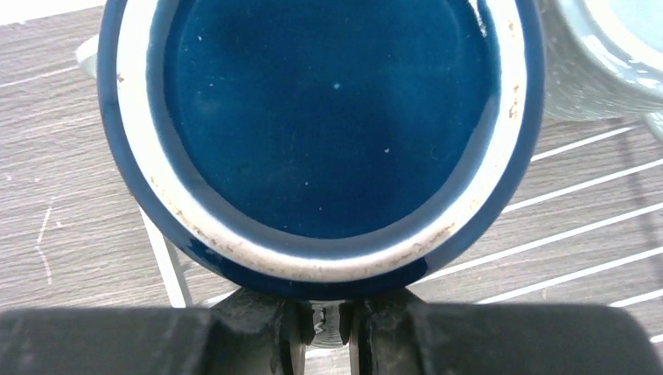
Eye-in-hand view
**Which has the lower depth value, the point at x=561, y=69 or the point at x=296, y=155?**
The point at x=296, y=155

**From where this photo was taken, how far away is the point at x=457, y=229? Round it.**
~0.08 metres

**Please report the distance between the lens and the point at x=345, y=248. Round it.**
~0.08 metres

